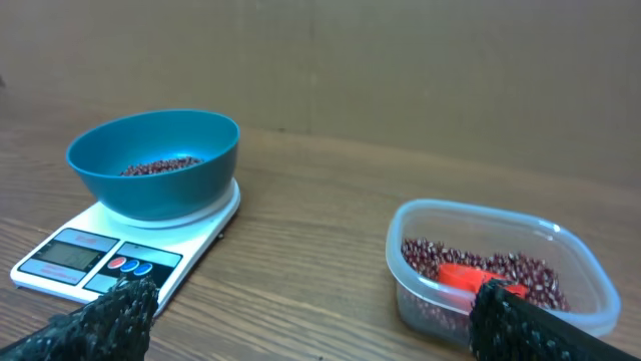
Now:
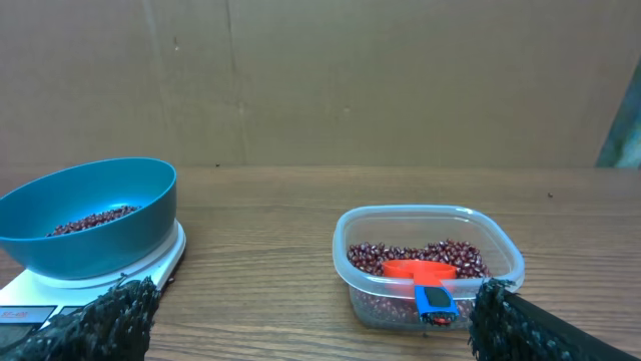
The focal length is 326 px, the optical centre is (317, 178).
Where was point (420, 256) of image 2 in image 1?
[482, 265]
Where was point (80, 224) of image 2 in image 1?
[148, 167]
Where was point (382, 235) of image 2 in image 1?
[442, 233]
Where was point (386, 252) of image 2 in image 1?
[444, 253]
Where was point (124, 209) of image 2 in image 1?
[188, 159]
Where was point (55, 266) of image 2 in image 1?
[121, 204]
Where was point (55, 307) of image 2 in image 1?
[118, 240]
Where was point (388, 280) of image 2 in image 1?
[442, 286]
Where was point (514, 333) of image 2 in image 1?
on the gripper
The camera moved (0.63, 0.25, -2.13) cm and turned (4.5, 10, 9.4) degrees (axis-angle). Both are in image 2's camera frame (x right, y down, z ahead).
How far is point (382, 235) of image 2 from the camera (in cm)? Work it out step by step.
Same point in image 1: (442, 233)
Lens distortion: small
Corrected for the turn = (442, 233) rotated by (-4.5, -10, -9.4) degrees = (391, 240)
Parallax in x = 391 - 382 = 9 px, too small to triangulate
Estimated depth: about 35.4 cm
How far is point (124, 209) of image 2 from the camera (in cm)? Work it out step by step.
Same point in image 1: (188, 159)
Lens distortion: small
Corrected for the turn = (188, 159) rotated by (-4.5, -10, -9.4) degrees = (117, 212)
Parallax in x = 117 - 124 = -7 px, too small to triangulate
Estimated depth: about 40.6 cm
